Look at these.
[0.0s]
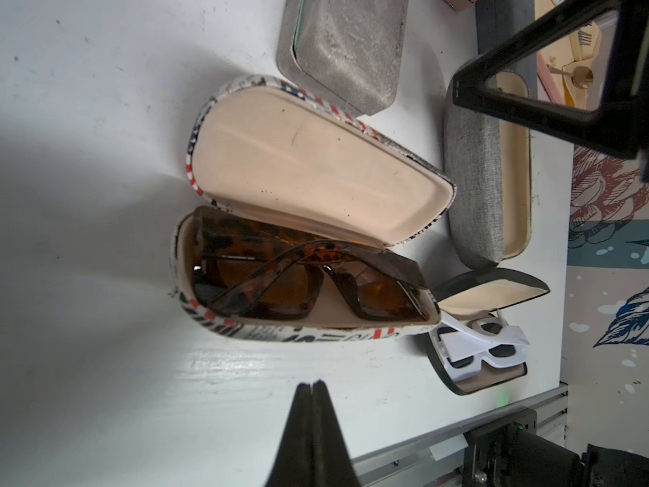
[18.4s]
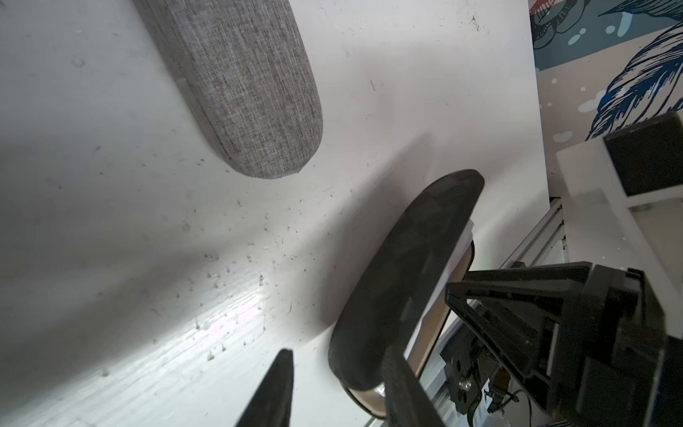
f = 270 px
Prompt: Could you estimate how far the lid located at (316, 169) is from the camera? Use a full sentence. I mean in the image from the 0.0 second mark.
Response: The camera sees the lid located at (316, 169) at a depth of 12.9 centimetres.

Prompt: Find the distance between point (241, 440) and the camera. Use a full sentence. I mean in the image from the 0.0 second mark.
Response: Point (241, 440) sits 14.2 centimetres from the camera.

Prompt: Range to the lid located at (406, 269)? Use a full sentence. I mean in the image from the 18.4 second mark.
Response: The lid located at (406, 269) appears at a camera distance of 16.1 centimetres.

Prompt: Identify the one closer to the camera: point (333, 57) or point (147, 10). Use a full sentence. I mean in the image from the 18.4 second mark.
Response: Between point (333, 57) and point (147, 10), the one that comes first in depth is point (147, 10).

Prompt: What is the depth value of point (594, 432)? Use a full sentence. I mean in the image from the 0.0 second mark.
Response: Point (594, 432) appears at a camera distance of 53.4 centimetres.

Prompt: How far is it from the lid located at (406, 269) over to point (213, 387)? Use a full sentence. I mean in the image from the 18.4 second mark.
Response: From the lid located at (406, 269) to point (213, 387) it is 11.8 centimetres.

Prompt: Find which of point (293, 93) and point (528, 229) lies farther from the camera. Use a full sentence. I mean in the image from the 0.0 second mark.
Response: Between point (528, 229) and point (293, 93), the one that lies farther from the camera is point (528, 229).

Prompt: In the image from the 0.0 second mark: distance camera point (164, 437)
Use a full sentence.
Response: In camera coordinates, point (164, 437) has a depth of 11.9 centimetres.

